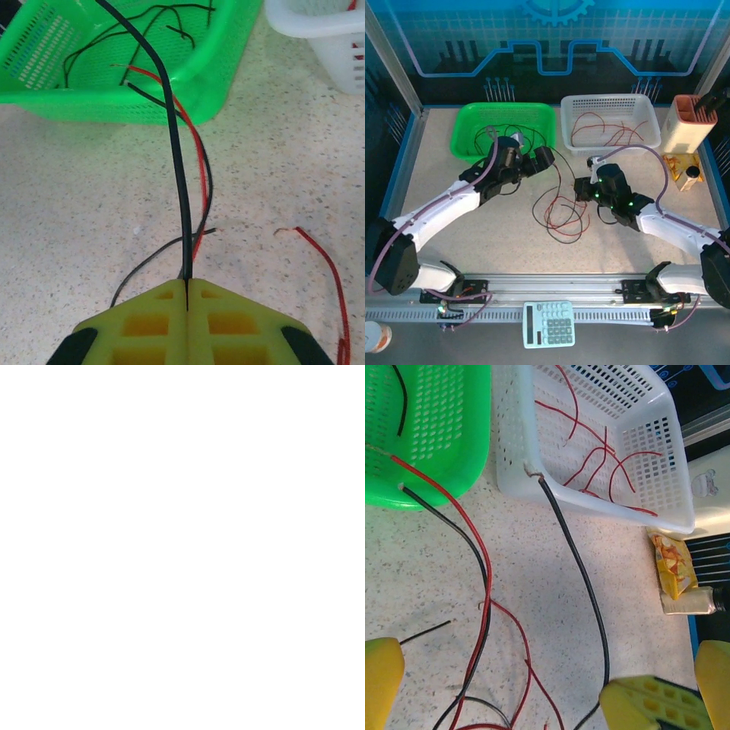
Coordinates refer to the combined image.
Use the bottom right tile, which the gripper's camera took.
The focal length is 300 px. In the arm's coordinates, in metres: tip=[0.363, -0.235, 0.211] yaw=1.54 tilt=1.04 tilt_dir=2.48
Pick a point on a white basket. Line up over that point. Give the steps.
White basket: pixel (509, 441)
Where the gripper would land: (369, 643)
Error right in the picture ≈ 0.082 m
Error up in the picture ≈ 0.196 m
Picture right, in the arm's axes = (cos(yaw), sin(yaw)) = (cos(1.54), sin(1.54)) = (0.031, 1.000)
Picture up, in the arm's axes = (-sin(yaw), cos(yaw)) = (-1.000, 0.031)
Move = error right × picture right + error up × picture up = 0.082 × (0.031, 1.000) + 0.196 × (-1.000, 0.031) = (-0.193, 0.088) m
New position = tip + move = (0.363, -0.235) + (-0.193, 0.088) = (0.170, -0.147) m
Distance to move = √((-0.193)² + 0.088²) = 0.212 m
Lined up before the move (within 0.02 m)? 0.212 ≥ 0.02, so no
